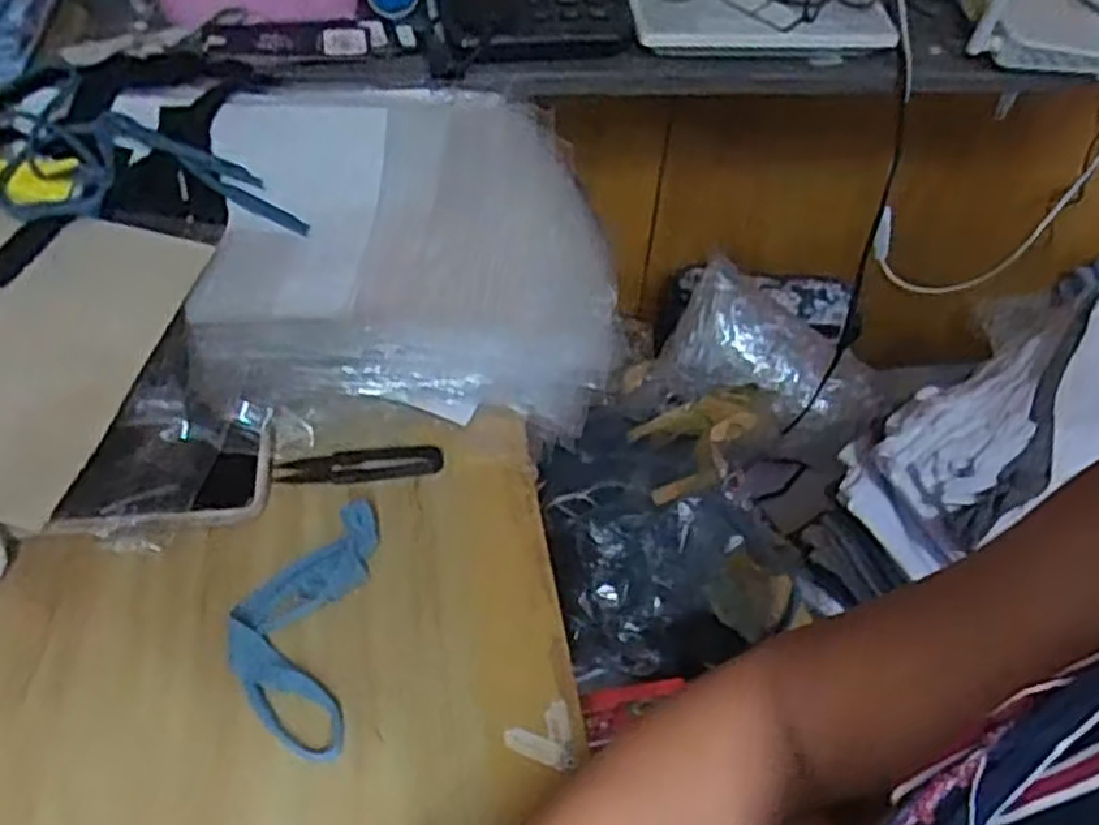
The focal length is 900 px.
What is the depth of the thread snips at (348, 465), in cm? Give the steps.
Opposite edges: (272, 472), (444, 461)
True size ≈ 10.5 cm
Size in the image = √((444 − 272)² + (472 − 461)²) = 172 px
Depth = focal length × true size / size in the image = 900 × 10.5 / 172 = 54.9 cm
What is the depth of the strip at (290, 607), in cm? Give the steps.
Opposite edges: (361, 498), (314, 762)
True size ≈ 14.1 cm
Size in the image = √((361 − 314)² + (762 − 498)²) = 268 px
Depth = focal length × true size / size in the image = 900 × 14.1 / 268 = 47.4 cm
